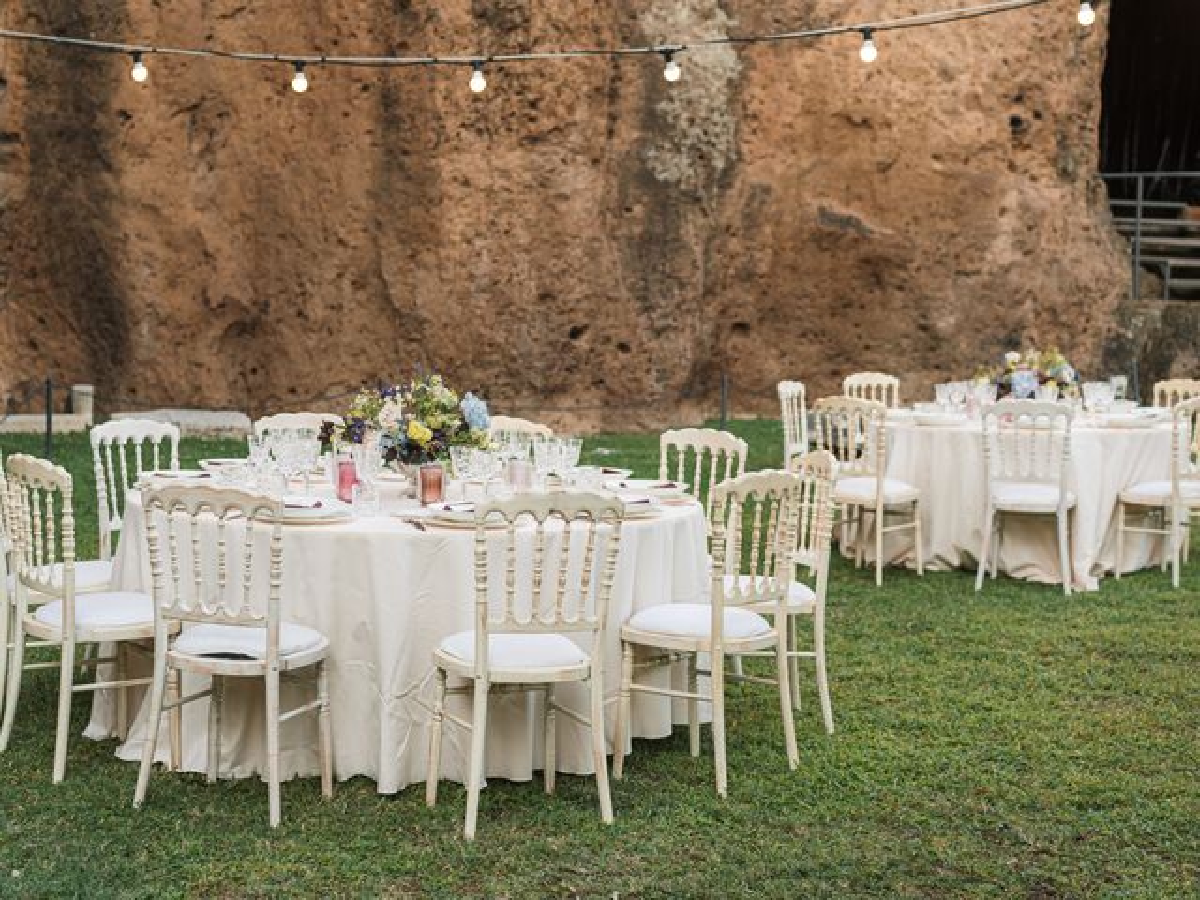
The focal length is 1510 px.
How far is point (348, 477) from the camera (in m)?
5.340
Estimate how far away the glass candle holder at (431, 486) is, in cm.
519.9
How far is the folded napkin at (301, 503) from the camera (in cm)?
496.1
